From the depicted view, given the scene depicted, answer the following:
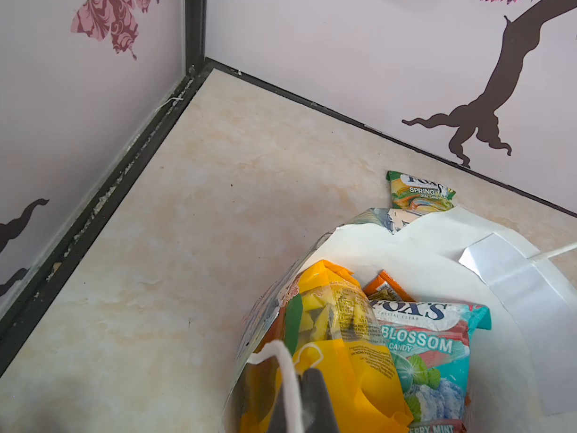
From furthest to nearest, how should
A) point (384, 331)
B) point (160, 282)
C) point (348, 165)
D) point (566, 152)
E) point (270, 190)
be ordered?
point (566, 152) > point (348, 165) > point (270, 190) > point (160, 282) > point (384, 331)

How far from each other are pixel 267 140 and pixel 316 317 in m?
0.441

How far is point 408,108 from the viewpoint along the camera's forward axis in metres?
0.662

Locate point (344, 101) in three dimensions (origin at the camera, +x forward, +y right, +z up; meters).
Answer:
(0.679, 0.122, 0.234)

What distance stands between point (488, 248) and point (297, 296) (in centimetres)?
14.9

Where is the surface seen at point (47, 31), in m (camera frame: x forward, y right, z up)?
(0.325, -0.244, 0.175)

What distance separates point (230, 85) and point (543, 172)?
0.715 m

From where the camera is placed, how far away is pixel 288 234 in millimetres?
487

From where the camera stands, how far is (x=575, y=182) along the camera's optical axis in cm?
69.9

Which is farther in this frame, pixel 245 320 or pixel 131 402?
pixel 245 320

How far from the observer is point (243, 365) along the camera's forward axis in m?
0.153

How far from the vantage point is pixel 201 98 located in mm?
590

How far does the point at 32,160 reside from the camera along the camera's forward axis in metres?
0.364

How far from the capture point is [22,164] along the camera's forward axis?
13.94 inches

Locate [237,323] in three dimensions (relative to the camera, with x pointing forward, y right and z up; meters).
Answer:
(0.400, -0.063, -0.124)

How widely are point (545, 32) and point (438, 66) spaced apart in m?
0.170

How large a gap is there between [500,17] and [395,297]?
0.522 metres

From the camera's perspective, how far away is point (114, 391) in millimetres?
336

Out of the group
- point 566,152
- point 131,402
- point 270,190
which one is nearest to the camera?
point 131,402

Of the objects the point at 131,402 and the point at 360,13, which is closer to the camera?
the point at 131,402

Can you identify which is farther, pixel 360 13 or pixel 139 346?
pixel 360 13

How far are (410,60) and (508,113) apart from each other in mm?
232

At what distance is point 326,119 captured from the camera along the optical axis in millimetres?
653
